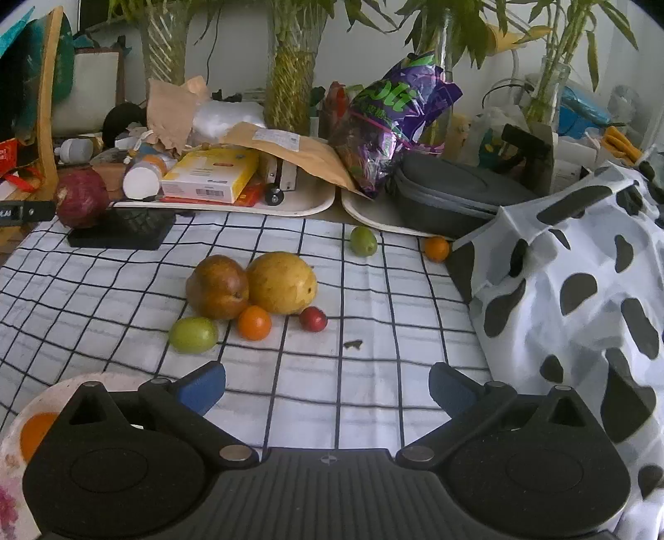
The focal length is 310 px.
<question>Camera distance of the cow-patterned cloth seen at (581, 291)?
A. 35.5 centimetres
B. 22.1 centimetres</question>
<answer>B</answer>
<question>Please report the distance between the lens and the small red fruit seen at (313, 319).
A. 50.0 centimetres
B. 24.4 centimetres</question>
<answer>B</answer>
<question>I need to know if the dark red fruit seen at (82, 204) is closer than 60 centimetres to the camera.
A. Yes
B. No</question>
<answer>A</answer>
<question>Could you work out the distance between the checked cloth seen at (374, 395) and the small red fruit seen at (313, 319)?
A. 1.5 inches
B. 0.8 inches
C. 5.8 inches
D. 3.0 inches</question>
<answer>D</answer>
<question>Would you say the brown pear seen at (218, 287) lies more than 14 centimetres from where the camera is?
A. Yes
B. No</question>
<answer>A</answer>
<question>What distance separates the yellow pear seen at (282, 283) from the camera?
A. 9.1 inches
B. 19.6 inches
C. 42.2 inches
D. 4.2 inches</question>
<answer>A</answer>
